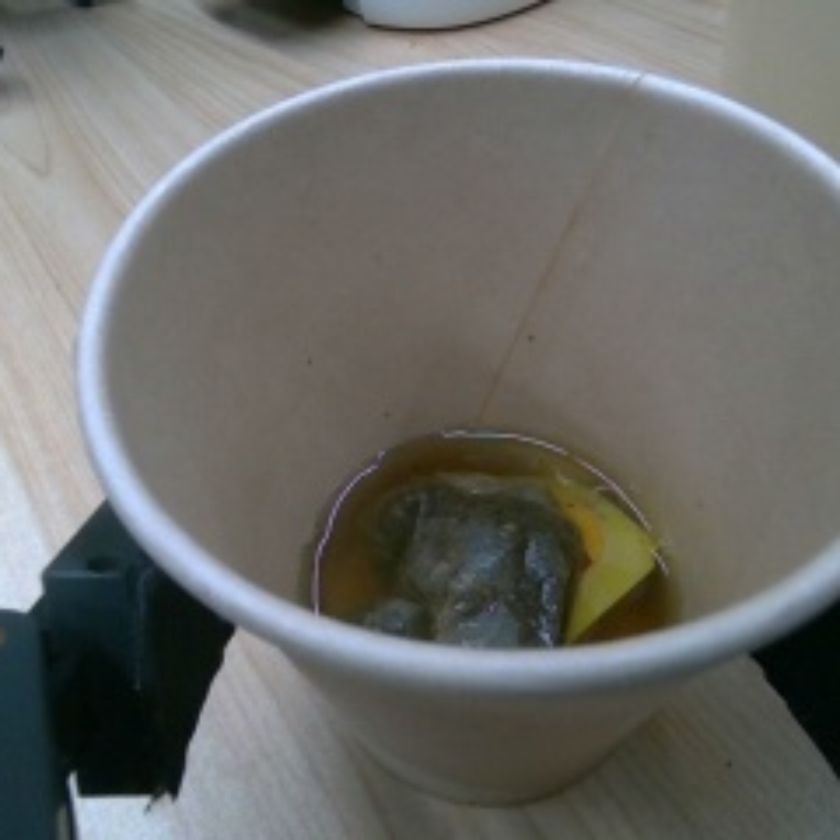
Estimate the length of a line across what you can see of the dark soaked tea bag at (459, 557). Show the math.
True size ~ 2.8 cm
Edge pixels: (382, 547), (569, 573)
Size in pixels = sqrt((569 - 382)**2 + (573 - 547)**2) = 189 px
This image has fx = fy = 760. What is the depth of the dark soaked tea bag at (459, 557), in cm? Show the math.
Depth = focal length * true size / size in pixels = 760 * 2.8 / 189 = 11.3 cm
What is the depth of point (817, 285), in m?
0.07
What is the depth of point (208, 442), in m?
0.08
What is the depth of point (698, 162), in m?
0.08
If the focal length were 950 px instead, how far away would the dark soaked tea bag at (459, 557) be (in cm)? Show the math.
Depth = focal length * true size / size in pixels = 950 * 2.8 / 189 = 14.1 cm
